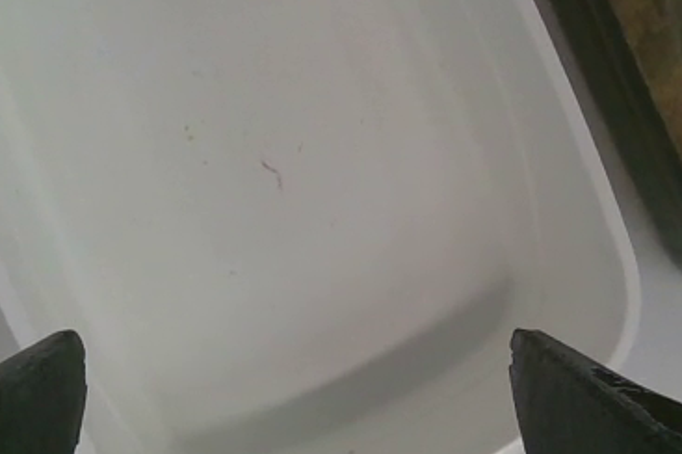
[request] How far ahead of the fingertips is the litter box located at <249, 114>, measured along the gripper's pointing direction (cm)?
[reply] 23.6 cm
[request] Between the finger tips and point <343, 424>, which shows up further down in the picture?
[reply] Point <343, 424>
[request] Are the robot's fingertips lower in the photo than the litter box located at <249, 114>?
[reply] Yes
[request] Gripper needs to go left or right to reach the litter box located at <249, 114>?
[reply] Left
